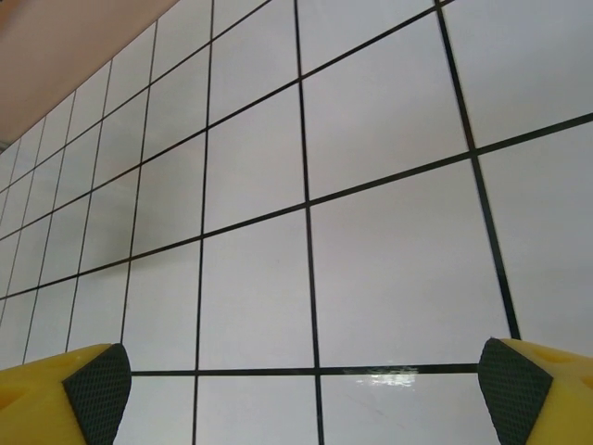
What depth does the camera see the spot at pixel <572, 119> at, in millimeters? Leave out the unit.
161

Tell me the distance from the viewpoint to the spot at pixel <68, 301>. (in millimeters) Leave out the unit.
393

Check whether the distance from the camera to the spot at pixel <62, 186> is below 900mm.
Yes.

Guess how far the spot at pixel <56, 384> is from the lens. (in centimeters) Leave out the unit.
7.0

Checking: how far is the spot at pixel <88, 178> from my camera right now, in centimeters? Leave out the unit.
44.1

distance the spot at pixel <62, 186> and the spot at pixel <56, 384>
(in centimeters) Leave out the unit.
49.7

